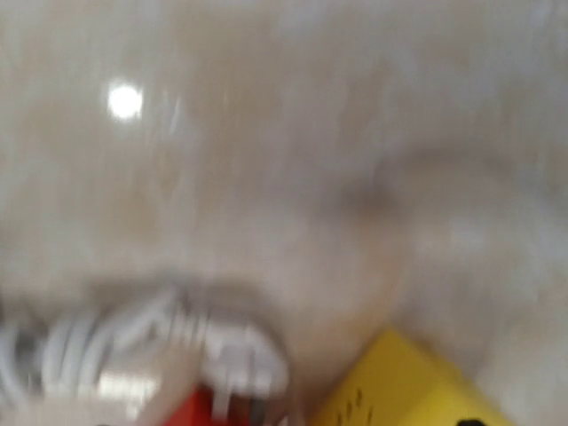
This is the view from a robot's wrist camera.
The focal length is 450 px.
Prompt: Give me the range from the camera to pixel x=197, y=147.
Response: Close to 6.8 inches.

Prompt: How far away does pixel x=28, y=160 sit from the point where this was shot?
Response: 6.5 inches.

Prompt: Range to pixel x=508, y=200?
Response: I'd estimate 7.5 inches.

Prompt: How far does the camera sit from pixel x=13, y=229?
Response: The depth is 6.6 inches.

